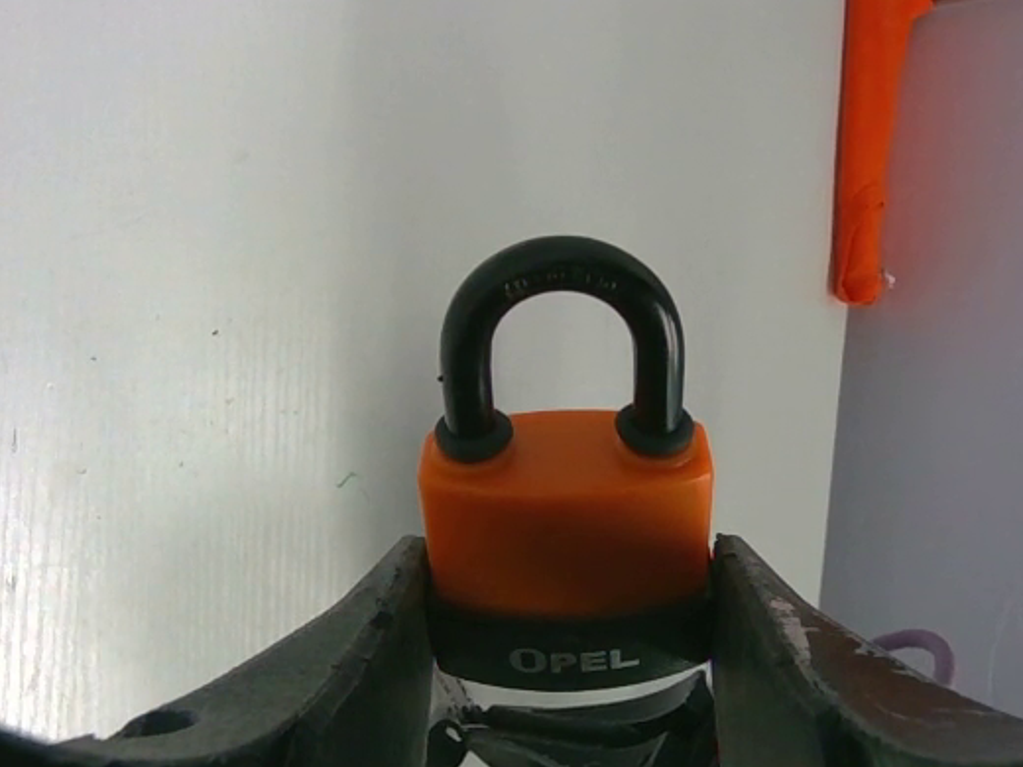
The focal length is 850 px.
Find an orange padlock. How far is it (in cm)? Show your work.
Pixel: (565, 492)
Opposite edges: (421, 463), (711, 463)
Span in the image = 711 - 421 = 290 px
Physical span ~ 4.0 cm
Depth = focal length * physical span / span in the image = 850 * 4.0 / 290 = 11.7 cm
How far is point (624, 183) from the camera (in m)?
0.47
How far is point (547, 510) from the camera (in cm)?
11.6
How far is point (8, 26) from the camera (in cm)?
24.2
